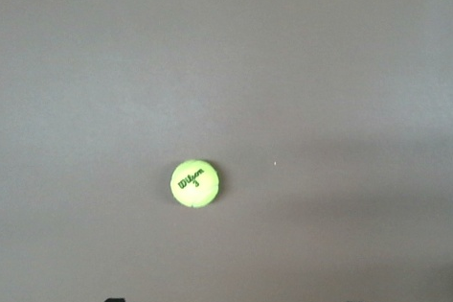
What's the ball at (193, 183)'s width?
6.7cm.

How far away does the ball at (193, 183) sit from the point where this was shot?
51.4cm.

